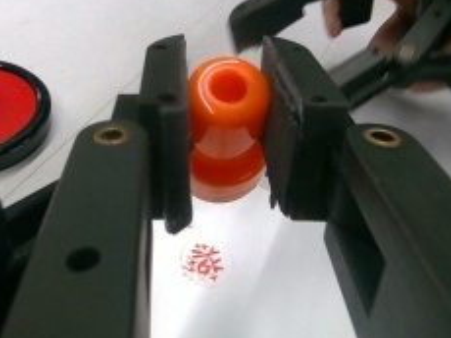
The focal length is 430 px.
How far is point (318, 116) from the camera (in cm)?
7.7
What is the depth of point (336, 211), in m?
0.08
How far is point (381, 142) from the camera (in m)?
0.07
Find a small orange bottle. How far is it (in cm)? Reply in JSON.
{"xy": [226, 83], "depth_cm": 9.5}
